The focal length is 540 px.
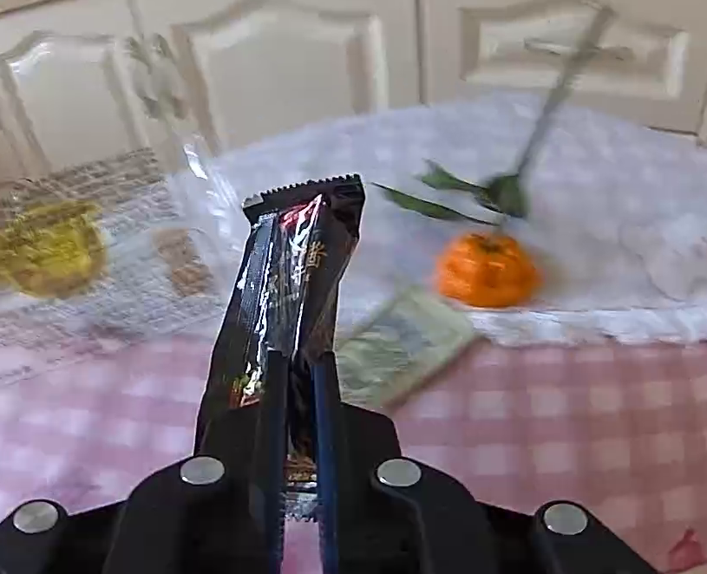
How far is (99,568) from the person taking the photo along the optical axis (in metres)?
0.064

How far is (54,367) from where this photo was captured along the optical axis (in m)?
0.228

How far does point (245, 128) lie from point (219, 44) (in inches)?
5.68

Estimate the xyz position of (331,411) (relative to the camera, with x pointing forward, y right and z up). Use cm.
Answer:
(9.7, -0.4, -2.3)

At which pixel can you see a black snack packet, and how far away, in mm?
(291,281), 128 mm

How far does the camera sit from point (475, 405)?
0.203m

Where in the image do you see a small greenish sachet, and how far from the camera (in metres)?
(404, 347), 0.219 metres

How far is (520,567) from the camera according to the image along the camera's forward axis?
0.068 m

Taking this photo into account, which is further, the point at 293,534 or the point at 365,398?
the point at 365,398

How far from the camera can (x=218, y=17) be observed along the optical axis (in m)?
0.655

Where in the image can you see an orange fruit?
(487, 269)

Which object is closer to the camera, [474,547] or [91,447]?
[474,547]

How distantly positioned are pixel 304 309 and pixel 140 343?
145 millimetres

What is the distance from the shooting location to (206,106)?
2.533ft

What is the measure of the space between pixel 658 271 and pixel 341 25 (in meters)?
0.546

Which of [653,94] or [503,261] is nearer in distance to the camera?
[503,261]

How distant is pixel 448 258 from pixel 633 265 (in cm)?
9.6

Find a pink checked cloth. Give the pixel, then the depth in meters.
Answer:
[686,438], 0.177 meters

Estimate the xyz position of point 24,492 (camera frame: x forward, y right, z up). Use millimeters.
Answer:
(183, -134, -90)

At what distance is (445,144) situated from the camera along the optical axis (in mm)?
325

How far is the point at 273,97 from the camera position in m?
0.738
